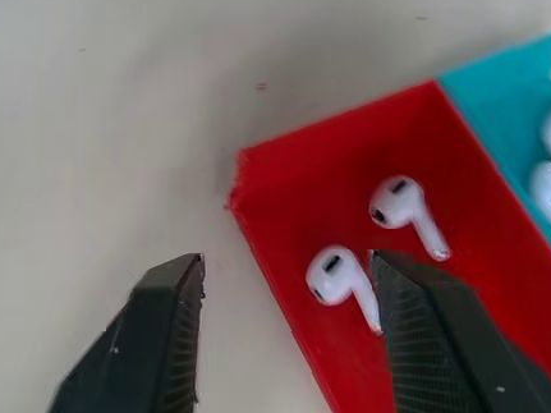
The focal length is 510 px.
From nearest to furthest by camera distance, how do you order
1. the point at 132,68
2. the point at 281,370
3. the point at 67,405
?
the point at 67,405
the point at 281,370
the point at 132,68

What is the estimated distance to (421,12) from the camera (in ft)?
0.778

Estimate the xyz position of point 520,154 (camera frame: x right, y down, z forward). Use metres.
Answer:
(0.098, -0.021, 0.204)

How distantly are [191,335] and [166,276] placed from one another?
10 mm

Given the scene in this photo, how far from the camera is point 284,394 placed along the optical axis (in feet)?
0.524

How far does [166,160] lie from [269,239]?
5.1 centimetres

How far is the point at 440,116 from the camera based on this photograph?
0.180 metres

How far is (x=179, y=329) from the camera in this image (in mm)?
71

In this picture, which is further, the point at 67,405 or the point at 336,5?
the point at 336,5

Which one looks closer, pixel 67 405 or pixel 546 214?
pixel 67 405

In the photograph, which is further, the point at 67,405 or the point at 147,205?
the point at 147,205

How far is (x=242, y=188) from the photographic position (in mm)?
180

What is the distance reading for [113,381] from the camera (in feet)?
0.202

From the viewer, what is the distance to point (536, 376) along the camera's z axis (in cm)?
6.1

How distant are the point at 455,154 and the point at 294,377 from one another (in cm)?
9.5

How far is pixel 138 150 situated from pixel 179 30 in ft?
0.199

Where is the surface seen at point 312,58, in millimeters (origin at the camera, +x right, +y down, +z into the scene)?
(16, -63, 220)

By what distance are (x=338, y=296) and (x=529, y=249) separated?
65 millimetres

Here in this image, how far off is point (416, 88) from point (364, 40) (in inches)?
2.36

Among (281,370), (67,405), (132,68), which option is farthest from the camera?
(132,68)

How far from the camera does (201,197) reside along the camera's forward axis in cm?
18.8

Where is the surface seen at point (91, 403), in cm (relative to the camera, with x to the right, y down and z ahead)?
(-2.2, 2.4, 6.0)

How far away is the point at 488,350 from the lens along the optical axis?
0.064 m
